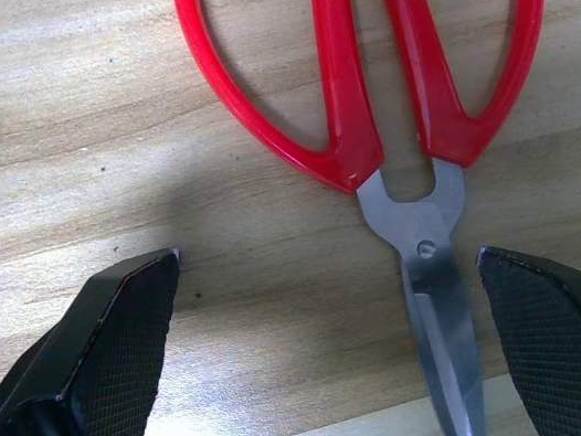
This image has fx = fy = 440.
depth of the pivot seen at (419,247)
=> Depth: 106 millimetres.
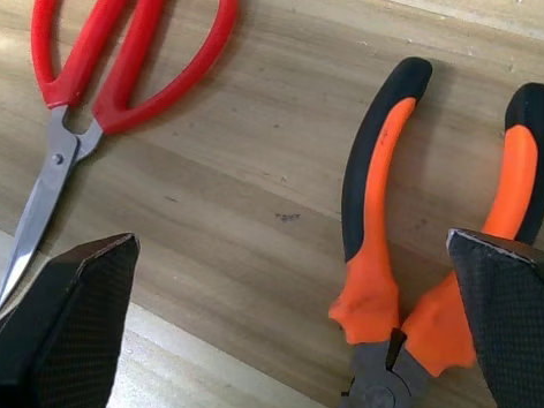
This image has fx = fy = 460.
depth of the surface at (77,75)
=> Depth: 183 millimetres.
